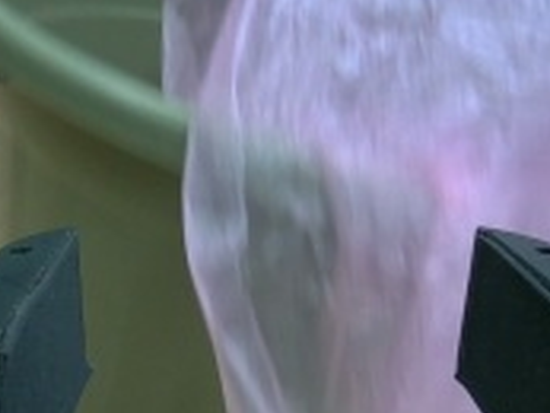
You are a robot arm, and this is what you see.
Which is nearest the camera out of the spot at 55,287 and the spot at 93,90? -> The closer one is the spot at 55,287.
Which sits closer to the camera, the spot at 144,227 or the spot at 49,398, in this frame? -> The spot at 49,398, by the look of it.
Please tell me the depth of the spot at 173,208 as seen from the camera. (in centimeters) -> The depth is 15.5 cm.
is the spot at 433,4 closer than 29 cm to the camera
Return a boolean. -> true
Camera distance of the spot at 109,189 (centimeters)? -> The depth is 15.7 cm.
